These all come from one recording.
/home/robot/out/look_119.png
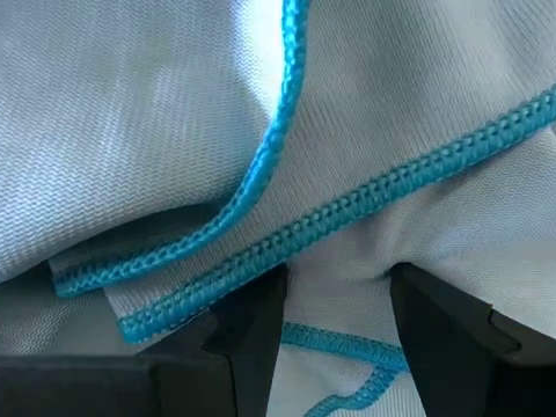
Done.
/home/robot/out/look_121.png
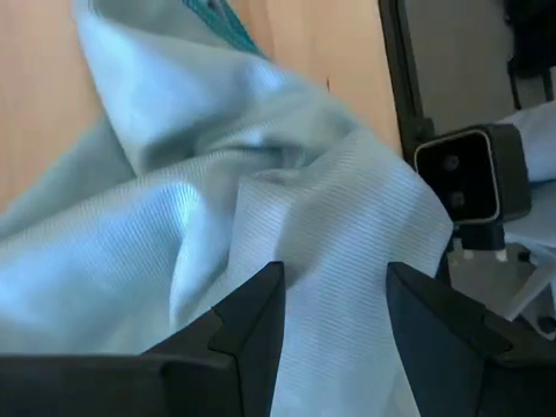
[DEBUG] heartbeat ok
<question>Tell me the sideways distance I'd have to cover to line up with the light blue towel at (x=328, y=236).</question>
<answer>left 0.2 centimetres</answer>
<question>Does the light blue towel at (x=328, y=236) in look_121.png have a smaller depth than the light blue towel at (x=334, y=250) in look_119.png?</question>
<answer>no</answer>
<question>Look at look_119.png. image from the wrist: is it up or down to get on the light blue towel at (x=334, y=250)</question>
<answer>up</answer>
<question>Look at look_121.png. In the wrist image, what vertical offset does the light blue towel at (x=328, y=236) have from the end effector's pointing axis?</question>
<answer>up 0.8 centimetres</answer>
